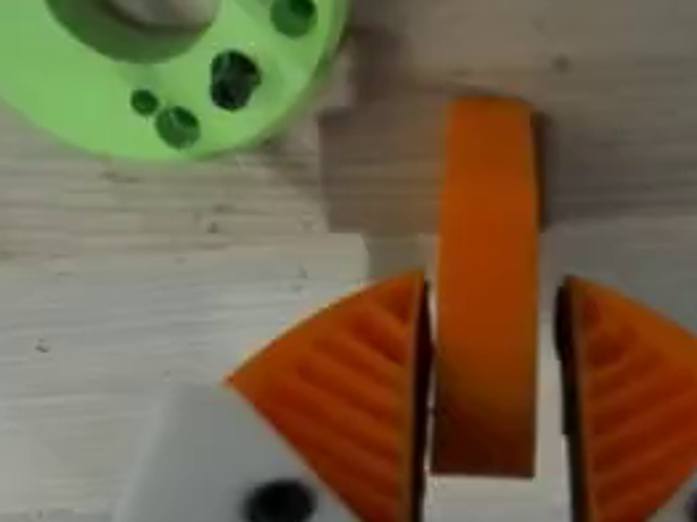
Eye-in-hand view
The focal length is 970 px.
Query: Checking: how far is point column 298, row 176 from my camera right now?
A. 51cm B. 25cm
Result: B. 25cm
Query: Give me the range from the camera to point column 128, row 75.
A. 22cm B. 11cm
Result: A. 22cm
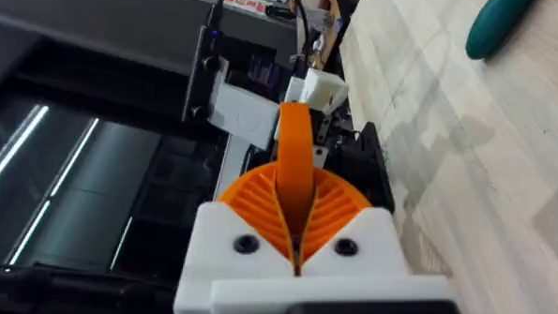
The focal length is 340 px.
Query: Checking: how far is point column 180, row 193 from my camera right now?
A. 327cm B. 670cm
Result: A. 327cm
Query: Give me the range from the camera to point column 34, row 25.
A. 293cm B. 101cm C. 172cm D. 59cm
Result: A. 293cm
